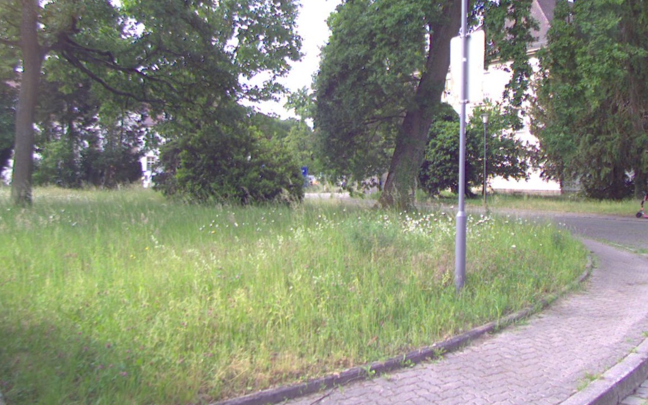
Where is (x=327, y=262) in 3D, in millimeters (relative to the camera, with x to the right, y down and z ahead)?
(45, 592, 6256)

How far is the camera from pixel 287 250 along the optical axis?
699cm

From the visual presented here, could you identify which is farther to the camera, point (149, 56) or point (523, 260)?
point (149, 56)

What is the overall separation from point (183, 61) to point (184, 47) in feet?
3.35

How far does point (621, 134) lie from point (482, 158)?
37.1ft

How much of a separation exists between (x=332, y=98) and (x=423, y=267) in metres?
12.2

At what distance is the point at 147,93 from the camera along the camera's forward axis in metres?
25.6

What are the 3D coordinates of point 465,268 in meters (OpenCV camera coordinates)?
(1.54, 0.69, 6.54)

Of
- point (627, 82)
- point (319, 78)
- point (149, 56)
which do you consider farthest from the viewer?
point (627, 82)

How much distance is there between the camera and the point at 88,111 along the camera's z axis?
133ft

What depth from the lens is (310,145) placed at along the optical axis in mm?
18379

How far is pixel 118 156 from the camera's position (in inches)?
1583

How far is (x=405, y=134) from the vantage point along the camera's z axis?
65.9 ft

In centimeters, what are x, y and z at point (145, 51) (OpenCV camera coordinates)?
(-621, -509, 2078)

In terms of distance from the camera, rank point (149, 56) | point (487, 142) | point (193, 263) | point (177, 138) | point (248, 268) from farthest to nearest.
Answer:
point (487, 142) → point (177, 138) → point (149, 56) → point (248, 268) → point (193, 263)

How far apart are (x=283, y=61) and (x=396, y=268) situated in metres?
32.5

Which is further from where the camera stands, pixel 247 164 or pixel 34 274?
pixel 247 164

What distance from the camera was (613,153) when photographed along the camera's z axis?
31970 mm

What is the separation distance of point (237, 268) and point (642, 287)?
225 inches

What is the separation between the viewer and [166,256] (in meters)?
6.81

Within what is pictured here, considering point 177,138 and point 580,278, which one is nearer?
point 580,278

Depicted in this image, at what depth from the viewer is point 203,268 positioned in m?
6.40

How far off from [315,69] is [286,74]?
2141 centimetres
